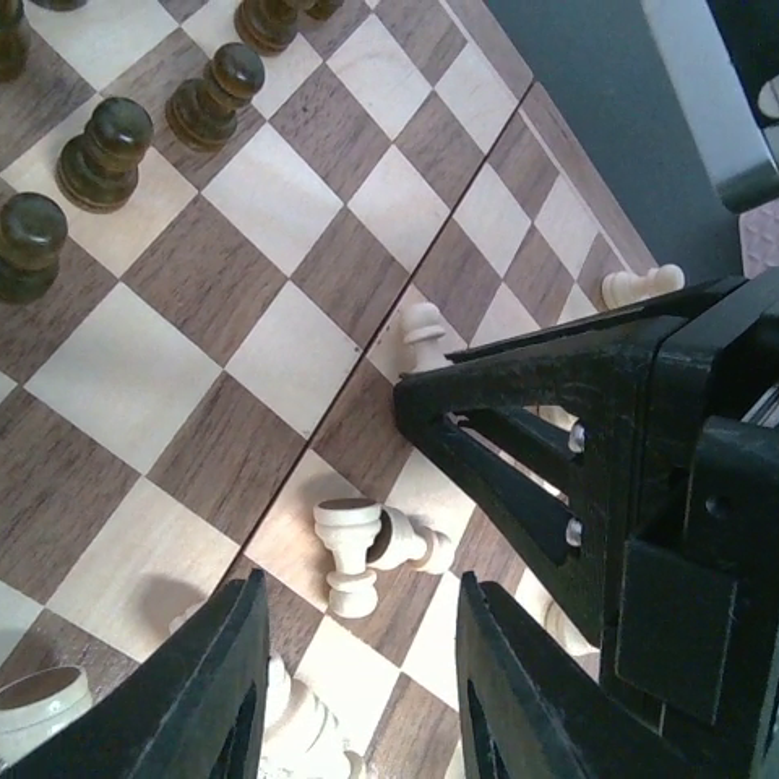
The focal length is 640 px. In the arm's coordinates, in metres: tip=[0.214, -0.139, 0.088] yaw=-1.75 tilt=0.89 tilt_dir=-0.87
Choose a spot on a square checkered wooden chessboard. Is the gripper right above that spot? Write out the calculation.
Square checkered wooden chessboard: at (119, 442)
Spot straight below the gripper: (207, 584)
Gap right in the picture ≈ -0.021 m
Gap up in the picture ≈ 0.030 m
Picture right, in the arm's axes = (cos(yaw), sin(yaw)) = (cos(-1.75), sin(-1.75)) = (-0.178, -0.984)
Picture up, in the arm's axes = (-sin(yaw), cos(yaw)) = (0.984, -0.178)
Move = gap right × picture right + gap up × picture up = -0.021 × (-0.178, -0.984) + 0.030 × (0.984, -0.178) = (0.033, 0.015) m
Goal = tip + move = (0.214, -0.139) + (0.033, 0.015) = (0.247, -0.124) m
Distance to move = √(0.033² + 0.015²) = 0.036 m
Lined up (within 0.02 m)? 0.036 ≥ 0.02, so no
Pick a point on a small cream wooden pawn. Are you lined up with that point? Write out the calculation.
Small cream wooden pawn: at (624, 288)
Spot straight below the gripper: (207, 584)
Gap right in the picture ≈ 0.159 m
Gap up in the picture ≈ 0.102 m
Picture right, in the arm's axes = (cos(yaw), sin(yaw)) = (cos(-1.75), sin(-1.75)) = (-0.178, -0.984)
Picture up, in the arm's axes = (-sin(yaw), cos(yaw)) = (0.984, -0.178)
Move = gap right × picture right + gap up × picture up = 0.159 × (-0.178, -0.984) + 0.102 × (0.984, -0.178) = (0.072, -0.175) m
Goal = tip + move = (0.214, -0.139) + (0.072, -0.175) = (0.286, -0.314) m
Distance to move = √(0.072² + (-0.175)²) = 0.189 m
Lined up (within 0.02 m)? 0.189 ≥ 0.02, so no
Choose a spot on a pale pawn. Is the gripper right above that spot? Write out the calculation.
Pale pawn: at (421, 320)
Spot straight below the gripper: (207, 584)
Gap right in the picture ≈ 0.061 m
Gap up in the picture ≈ 0.072 m
Picture right, in the arm's axes = (cos(yaw), sin(yaw)) = (cos(-1.75), sin(-1.75)) = (-0.178, -0.984)
Picture up, in the arm's axes = (-sin(yaw), cos(yaw)) = (0.984, -0.178)
Move = gap right × picture right + gap up × picture up = 0.061 × (-0.178, -0.984) + 0.072 × (0.984, -0.178) = (0.060, -0.073) m
Goal = tip + move = (0.214, -0.139) + (0.060, -0.073) = (0.274, -0.212) m
Distance to move = √(0.060² + (-0.073)²) = 0.094 m
Lined up (within 0.02 m)? 0.094 ≥ 0.02, so no
